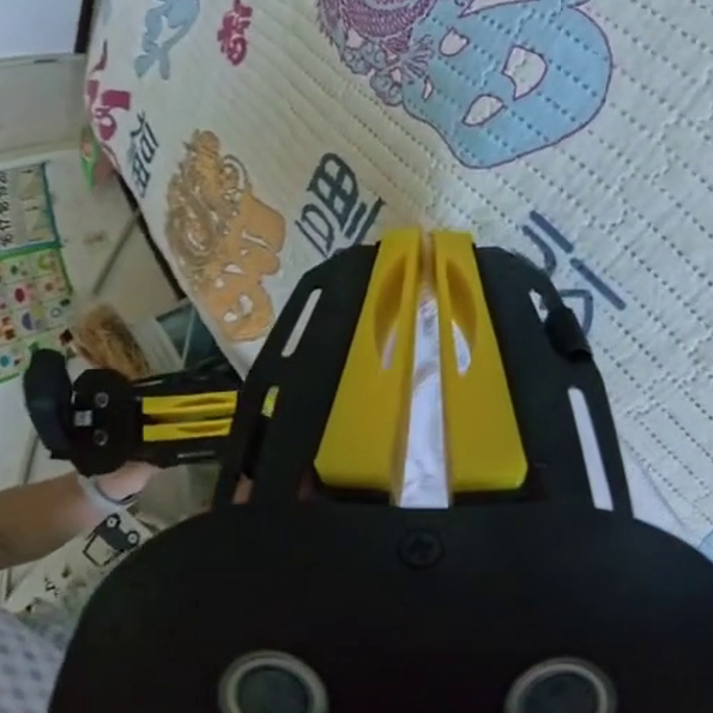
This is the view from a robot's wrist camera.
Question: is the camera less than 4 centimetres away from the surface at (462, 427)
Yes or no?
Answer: No.

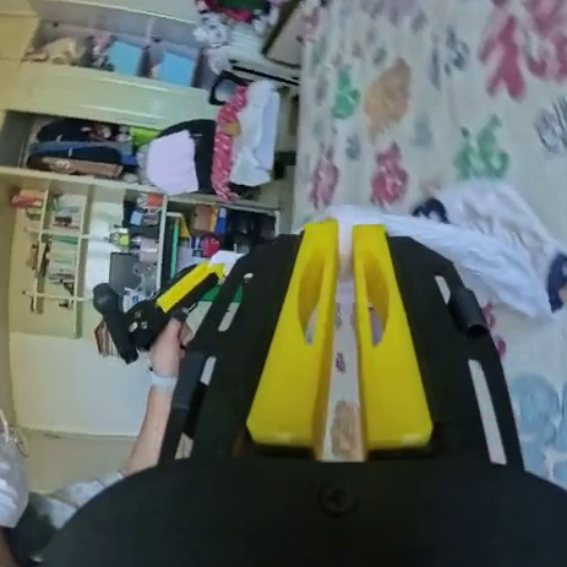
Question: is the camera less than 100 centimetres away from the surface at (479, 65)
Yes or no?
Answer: Yes.

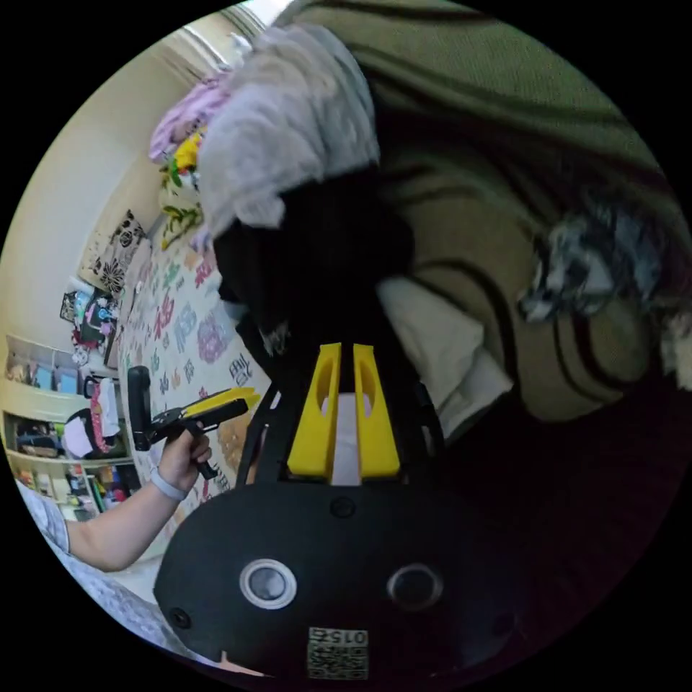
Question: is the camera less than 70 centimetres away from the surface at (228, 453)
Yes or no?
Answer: Yes.

